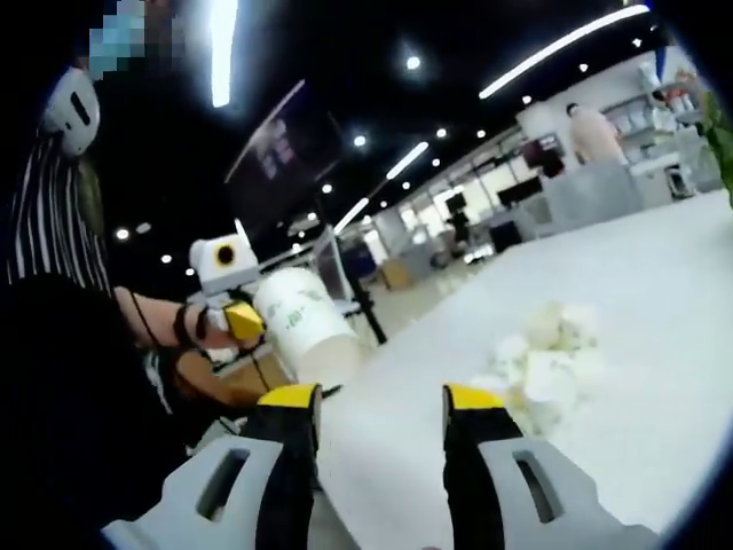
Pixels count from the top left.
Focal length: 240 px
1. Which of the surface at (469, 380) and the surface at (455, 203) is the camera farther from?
The surface at (455, 203)
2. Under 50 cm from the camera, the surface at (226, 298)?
Yep
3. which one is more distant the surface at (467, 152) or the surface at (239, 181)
The surface at (467, 152)
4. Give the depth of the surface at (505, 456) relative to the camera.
4.7 cm
